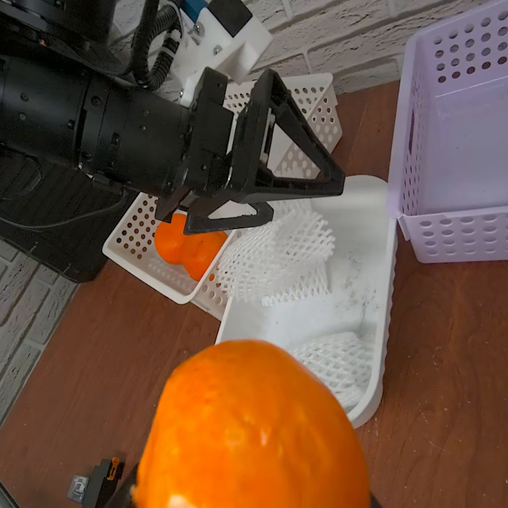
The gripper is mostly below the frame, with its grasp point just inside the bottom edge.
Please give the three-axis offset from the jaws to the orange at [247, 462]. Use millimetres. right: 0 mm, up: 33 mm, back: 20 mm
